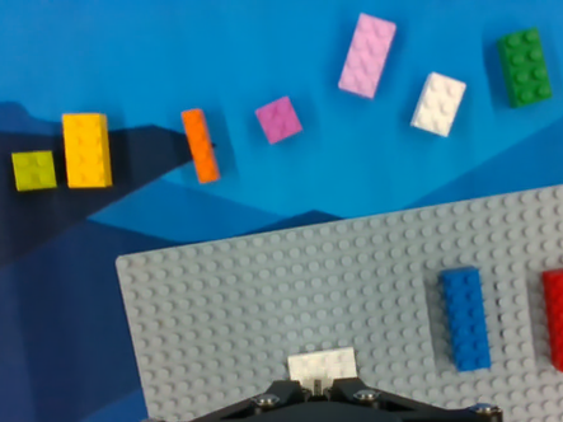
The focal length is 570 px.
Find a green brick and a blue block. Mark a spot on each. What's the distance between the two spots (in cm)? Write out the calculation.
Green brick: pixel (525, 71), depth ≈ 25.7 cm
Blue block: pixel (460, 280), depth ≈ 26.7 cm
Difference in the image plane ≈ 9.7 cm
Depth difference = 26.7 - 25.7 = 1.0 cm
Distance = √(difference in the image plane² + depth difference²) = √(9.7² + 1.0²) = 9.8 cm
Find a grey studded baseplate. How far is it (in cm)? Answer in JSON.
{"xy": [245, 300], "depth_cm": 27.9}
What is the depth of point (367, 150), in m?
0.270
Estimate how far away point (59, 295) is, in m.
0.277
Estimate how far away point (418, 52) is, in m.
0.263
